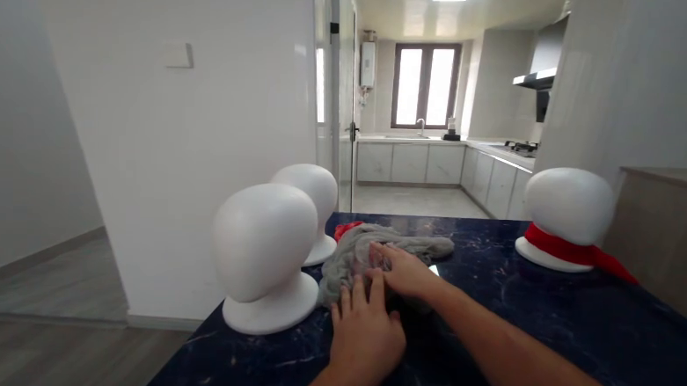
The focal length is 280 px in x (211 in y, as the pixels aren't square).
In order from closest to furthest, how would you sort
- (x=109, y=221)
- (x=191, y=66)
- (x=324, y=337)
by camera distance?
(x=324, y=337)
(x=191, y=66)
(x=109, y=221)

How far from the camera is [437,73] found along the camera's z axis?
3.327 m

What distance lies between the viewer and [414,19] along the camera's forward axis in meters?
2.901

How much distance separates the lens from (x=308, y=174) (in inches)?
25.15

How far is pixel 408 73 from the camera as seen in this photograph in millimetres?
3409

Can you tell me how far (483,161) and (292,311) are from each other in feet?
9.620

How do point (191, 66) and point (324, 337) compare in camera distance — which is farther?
point (191, 66)

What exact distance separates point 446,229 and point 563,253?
0.290m

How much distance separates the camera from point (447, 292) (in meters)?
0.430

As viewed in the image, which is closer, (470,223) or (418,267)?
(418,267)

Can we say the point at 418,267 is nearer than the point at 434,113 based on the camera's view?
Yes

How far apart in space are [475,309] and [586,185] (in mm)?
432

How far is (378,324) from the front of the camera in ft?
1.371

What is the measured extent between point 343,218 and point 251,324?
785 mm

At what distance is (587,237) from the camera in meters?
0.564

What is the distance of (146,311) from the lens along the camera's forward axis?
146.6 cm

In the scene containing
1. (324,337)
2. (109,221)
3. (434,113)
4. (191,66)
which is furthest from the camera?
(434,113)

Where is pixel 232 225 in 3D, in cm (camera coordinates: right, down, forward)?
(-15.5, 5.8, 41.6)

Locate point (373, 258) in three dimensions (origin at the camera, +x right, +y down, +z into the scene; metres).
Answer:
(0.063, 0.174, 0.587)

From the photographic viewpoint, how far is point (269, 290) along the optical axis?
0.446 meters

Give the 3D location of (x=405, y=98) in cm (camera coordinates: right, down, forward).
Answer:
(85.8, -173.3, 358.8)

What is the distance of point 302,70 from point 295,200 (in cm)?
59.9

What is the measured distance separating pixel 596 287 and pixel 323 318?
558 mm
